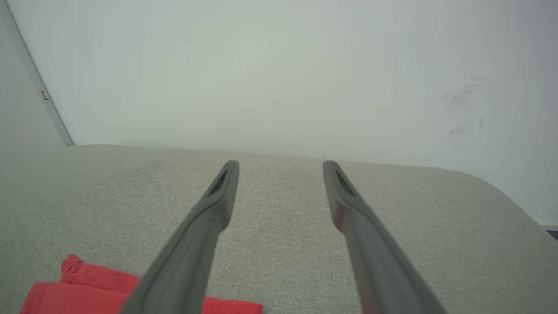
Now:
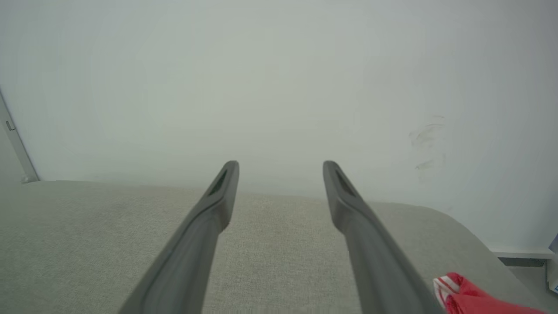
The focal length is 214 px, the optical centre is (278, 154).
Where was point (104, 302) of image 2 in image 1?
[150, 241]
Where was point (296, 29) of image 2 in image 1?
out of view
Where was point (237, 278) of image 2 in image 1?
[271, 224]
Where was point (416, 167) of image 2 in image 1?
[449, 132]
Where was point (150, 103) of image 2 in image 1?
[175, 68]
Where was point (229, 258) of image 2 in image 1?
[262, 208]
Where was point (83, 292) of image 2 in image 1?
[130, 233]
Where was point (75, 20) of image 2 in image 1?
out of view
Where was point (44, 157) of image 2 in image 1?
[78, 125]
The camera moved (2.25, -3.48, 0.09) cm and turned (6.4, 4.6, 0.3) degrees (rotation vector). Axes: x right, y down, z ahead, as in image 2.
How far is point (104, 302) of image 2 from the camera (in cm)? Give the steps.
In image 1: (150, 241)
Lens distortion: too large to triangulate
Depth by eye ≈ 24.4 cm
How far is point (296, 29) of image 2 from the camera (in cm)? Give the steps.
In image 1: out of view, so can't triangulate
Depth by eye ≈ 52.8 cm
